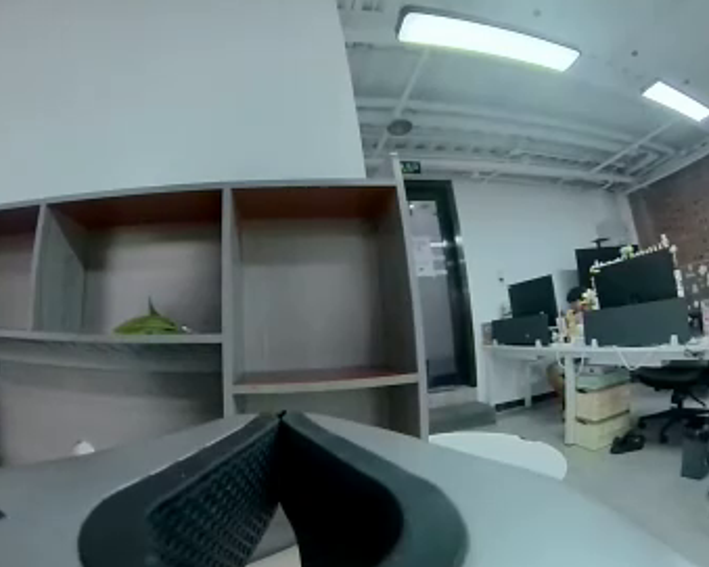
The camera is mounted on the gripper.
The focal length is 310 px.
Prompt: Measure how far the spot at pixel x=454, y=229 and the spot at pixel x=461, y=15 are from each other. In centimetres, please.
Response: About 235.7 cm

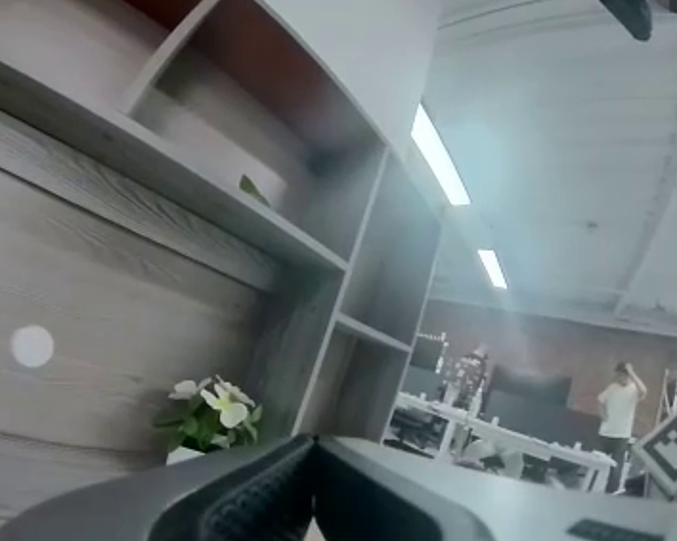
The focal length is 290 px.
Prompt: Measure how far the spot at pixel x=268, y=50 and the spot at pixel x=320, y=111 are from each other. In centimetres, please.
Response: About 11.6 cm

